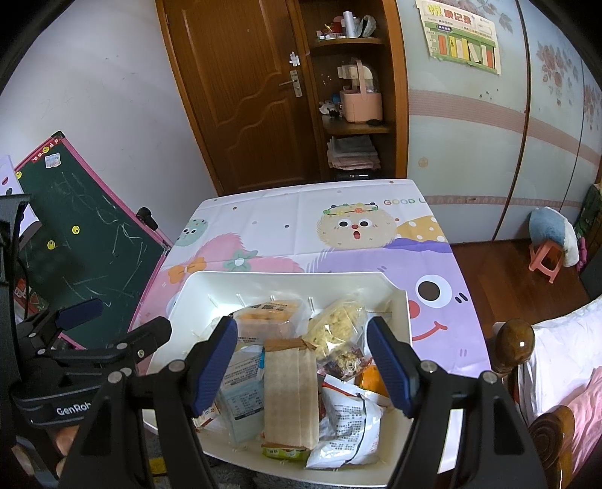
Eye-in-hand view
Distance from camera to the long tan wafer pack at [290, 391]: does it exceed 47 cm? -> no
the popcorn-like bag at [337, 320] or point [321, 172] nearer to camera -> The popcorn-like bag at [337, 320].
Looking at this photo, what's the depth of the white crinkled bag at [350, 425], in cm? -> Its depth is about 18.5 cm.
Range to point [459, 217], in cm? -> Looks like 107.0 cm.
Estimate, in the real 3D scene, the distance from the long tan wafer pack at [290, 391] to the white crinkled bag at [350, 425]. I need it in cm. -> About 7.3 cm.
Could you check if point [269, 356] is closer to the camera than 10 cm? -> no
